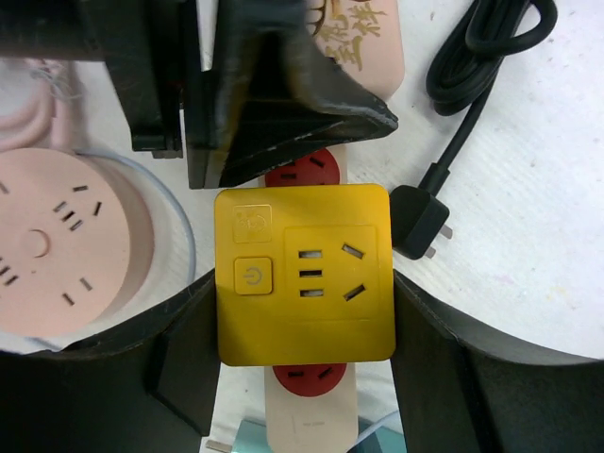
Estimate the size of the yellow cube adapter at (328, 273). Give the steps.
Actual size ≈ 5.7 cm
Edges: (215, 278), (391, 271)
Size in the image = sqrt((391 - 215)^2 + (278 - 271)^2) = 176 px
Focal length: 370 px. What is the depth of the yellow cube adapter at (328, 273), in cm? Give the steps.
Distance from the camera = focal length * actual size / size in the image = 370 * 5.7 / 176 = 12.0 cm
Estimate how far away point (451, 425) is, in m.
0.076
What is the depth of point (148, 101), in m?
0.096
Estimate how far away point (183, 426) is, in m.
0.094
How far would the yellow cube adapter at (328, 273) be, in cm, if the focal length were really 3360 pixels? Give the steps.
Distance from the camera = focal length * actual size / size in the image = 3360 * 5.7 / 176 = 108.8 cm
